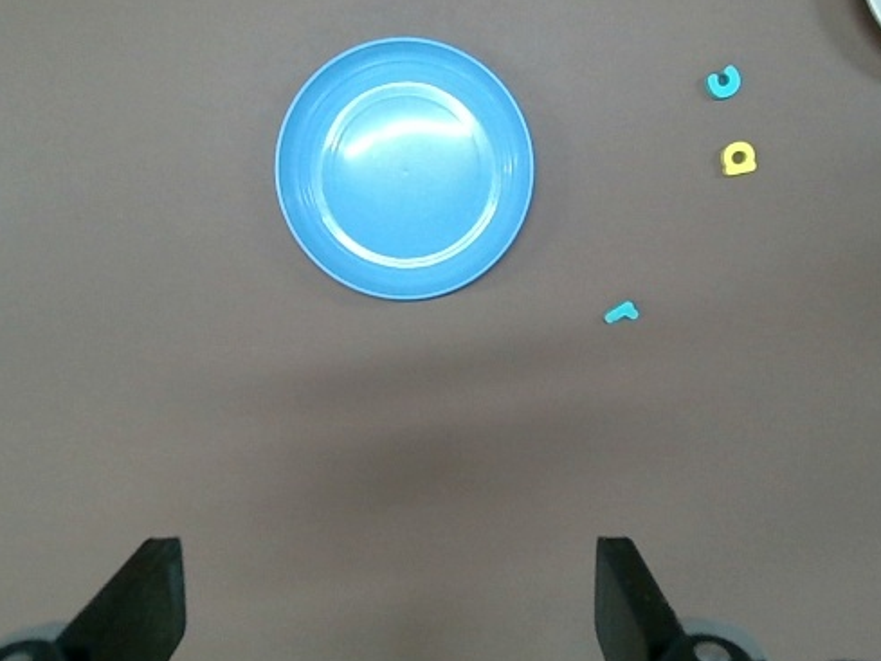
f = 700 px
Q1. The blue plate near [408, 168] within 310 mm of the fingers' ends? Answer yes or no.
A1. No

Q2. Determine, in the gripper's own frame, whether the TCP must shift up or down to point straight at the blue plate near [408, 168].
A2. Up

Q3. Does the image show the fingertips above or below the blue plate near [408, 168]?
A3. Below

